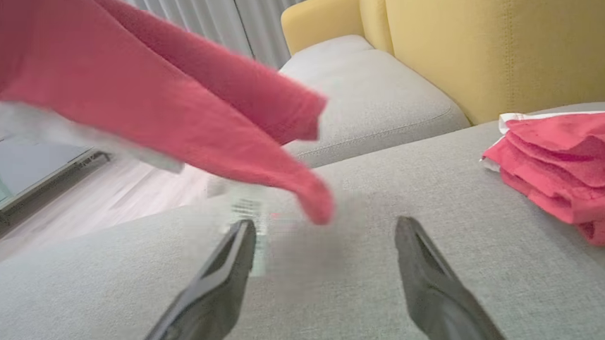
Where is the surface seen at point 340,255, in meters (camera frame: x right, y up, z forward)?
(0.031, -0.069, 0.274)

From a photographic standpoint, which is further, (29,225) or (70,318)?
(29,225)

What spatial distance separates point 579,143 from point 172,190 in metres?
1.863

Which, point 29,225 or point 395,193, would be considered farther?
point 29,225

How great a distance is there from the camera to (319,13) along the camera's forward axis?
2.797 meters

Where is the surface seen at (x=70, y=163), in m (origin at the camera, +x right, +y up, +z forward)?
(-1.794, 0.048, 2.756)

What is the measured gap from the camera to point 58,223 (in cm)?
198.0

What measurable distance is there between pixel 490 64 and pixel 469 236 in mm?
439

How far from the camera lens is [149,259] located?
1.219 ft

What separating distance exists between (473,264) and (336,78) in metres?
0.932

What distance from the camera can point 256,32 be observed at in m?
3.800

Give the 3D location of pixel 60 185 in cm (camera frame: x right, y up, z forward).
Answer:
(-194.9, -13.1, 285.4)

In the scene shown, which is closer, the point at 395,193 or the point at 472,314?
the point at 472,314

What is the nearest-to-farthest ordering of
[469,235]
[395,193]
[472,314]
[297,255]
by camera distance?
[472,314]
[469,235]
[297,255]
[395,193]

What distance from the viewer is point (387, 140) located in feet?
2.171

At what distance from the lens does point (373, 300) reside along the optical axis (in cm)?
22.4

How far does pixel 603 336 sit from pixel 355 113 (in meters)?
0.604

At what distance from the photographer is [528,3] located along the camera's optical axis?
1.636 feet

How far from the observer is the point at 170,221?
0.460 metres

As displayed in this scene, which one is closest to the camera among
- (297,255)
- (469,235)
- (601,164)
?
(601,164)

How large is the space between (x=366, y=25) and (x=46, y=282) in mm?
2342

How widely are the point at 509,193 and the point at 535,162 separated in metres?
0.038

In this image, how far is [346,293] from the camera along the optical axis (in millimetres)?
237
